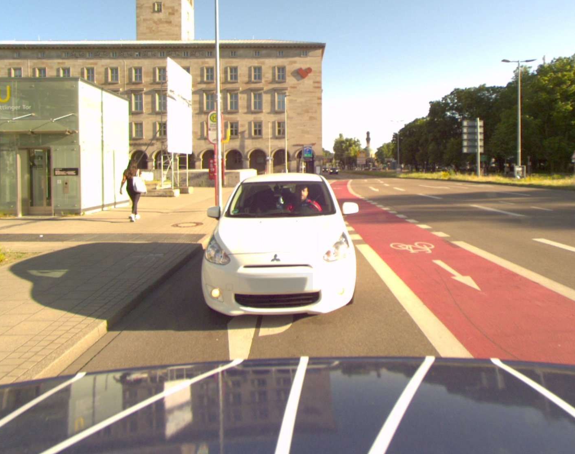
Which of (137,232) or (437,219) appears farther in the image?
(437,219)

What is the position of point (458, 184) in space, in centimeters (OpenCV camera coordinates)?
(1255, -316, 2643)

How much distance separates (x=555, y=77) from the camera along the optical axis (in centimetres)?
5143

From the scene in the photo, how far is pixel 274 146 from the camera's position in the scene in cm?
5499

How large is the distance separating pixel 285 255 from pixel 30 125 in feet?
32.6

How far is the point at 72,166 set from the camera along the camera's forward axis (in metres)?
11.5

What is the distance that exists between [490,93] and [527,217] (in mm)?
74895

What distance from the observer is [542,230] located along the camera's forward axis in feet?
28.7

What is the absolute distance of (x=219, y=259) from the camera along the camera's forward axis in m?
3.82

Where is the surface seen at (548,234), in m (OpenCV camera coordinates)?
(5.86, 0.16, 8.15)

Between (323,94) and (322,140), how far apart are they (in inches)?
274

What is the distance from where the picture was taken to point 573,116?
155 feet

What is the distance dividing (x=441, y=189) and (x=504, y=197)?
20.6 feet

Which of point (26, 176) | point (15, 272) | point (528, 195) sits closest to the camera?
point (15, 272)

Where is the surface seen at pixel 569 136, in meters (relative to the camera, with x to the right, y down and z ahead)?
(40.44, -12.84, 49.82)

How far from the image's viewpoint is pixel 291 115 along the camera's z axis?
54124mm

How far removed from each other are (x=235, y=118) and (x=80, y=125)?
45.0 m

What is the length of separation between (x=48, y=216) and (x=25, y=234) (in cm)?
324

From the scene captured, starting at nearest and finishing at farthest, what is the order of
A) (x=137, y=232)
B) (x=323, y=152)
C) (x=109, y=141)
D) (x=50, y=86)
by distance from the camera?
(x=137, y=232)
(x=50, y=86)
(x=109, y=141)
(x=323, y=152)

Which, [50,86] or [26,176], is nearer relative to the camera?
[50,86]

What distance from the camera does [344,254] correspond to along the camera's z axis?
13.6 ft

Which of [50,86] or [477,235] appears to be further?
[50,86]

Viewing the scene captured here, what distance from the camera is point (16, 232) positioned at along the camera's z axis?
9619 mm
